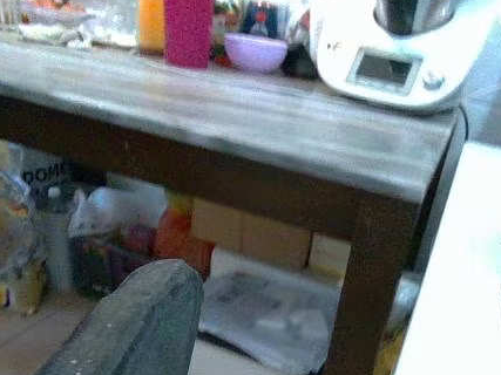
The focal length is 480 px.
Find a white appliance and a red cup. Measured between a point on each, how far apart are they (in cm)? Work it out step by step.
White appliance: at (411, 68), depth ≈ 81.3 cm
Red cup: at (189, 1), depth ≈ 85.2 cm
Offset in the image plane ≈ 41.4 cm
Depth offset = 85.2 − 81.3 = 3.9 cm
Distance = √(offset in the image plane² + depth offset²) = √(41.4² + 3.9²) = 41.6 cm
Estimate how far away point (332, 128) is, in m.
0.64
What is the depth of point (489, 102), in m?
1.04
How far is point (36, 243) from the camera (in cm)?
122.9
